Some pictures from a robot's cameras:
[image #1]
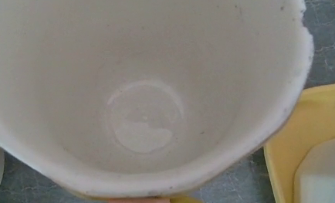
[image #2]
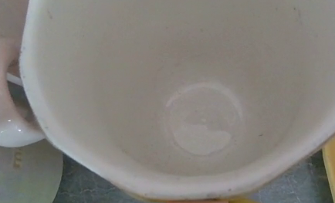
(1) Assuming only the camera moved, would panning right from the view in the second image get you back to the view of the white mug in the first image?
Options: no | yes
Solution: yes
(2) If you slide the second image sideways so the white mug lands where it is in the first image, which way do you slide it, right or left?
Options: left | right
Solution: left
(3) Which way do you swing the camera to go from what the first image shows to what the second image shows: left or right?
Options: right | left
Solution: left
